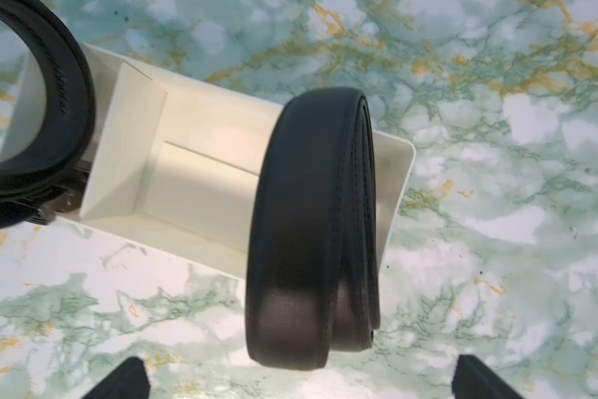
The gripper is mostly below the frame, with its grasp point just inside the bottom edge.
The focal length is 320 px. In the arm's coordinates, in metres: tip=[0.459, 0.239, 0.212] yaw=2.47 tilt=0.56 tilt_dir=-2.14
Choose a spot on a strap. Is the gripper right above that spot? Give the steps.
Strap: pixel (310, 272)
Spot straight below the gripper: (299, 337)
Offset right in the picture ≈ 0.005 m
Offset up in the picture ≈ 0.024 m
Picture right, in the arm's axes = (cos(yaw), sin(yaw)) = (cos(2.47), sin(2.47)) = (-0.783, 0.622)
Picture up, in the arm's axes = (-sin(yaw), cos(yaw)) = (-0.622, -0.783)
Move = offset right * picture right + offset up * picture up = 0.005 * (-0.783, 0.622) + 0.024 * (-0.622, -0.783) = (-0.019, -0.016) m
Target = tip + move = (0.459, 0.239) + (-0.019, -0.016) = (0.440, 0.223) m
Distance to move = sqrt((-0.019)^2 + (-0.016)^2) = 0.025 m
Lined up (within 0.02 m)? 0.025 >= 0.02, so no
